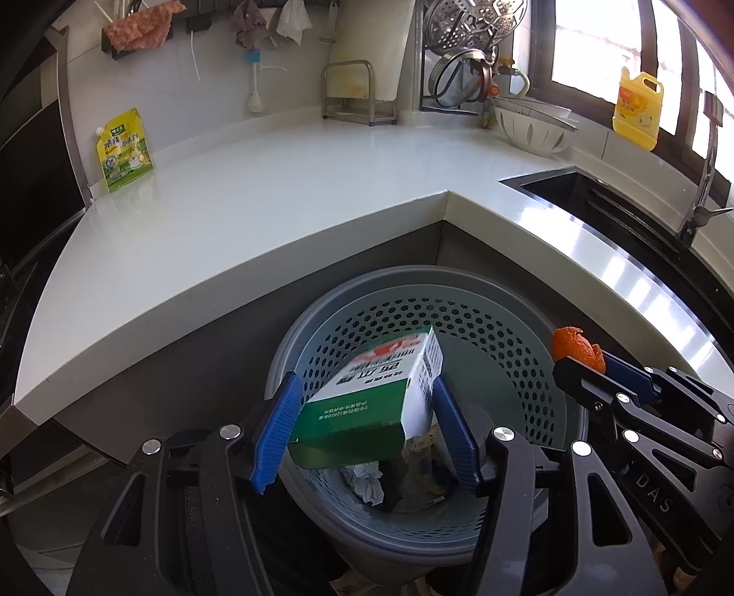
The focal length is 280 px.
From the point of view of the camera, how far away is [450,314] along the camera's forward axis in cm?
30.7

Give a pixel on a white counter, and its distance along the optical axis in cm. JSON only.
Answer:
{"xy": [275, 215], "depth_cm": 22.7}

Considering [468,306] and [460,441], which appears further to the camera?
[468,306]

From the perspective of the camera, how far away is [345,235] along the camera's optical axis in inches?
8.92

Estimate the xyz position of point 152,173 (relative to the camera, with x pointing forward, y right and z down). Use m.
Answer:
(0.433, -0.475, -0.296)

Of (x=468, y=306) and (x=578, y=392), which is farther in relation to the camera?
(x=468, y=306)

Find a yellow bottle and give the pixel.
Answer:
[638, 111]

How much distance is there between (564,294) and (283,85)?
76.2 centimetres

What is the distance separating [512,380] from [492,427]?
24.0 cm

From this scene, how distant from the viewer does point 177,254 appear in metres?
0.192

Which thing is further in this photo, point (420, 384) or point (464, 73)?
point (464, 73)

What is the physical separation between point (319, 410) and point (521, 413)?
0.839 ft

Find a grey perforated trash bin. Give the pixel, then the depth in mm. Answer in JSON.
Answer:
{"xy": [505, 329], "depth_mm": 274}

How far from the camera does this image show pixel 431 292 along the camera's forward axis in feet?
0.957

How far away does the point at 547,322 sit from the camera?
0.752 feet

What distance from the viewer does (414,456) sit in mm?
367

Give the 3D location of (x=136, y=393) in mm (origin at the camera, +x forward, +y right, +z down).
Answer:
(171, -196, 73)

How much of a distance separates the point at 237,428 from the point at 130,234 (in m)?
0.298

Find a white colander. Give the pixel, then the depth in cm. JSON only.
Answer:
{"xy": [531, 127], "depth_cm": 41.8}

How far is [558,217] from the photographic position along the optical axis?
0.814 feet

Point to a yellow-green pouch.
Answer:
(123, 149)

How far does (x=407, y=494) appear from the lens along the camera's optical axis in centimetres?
33.4
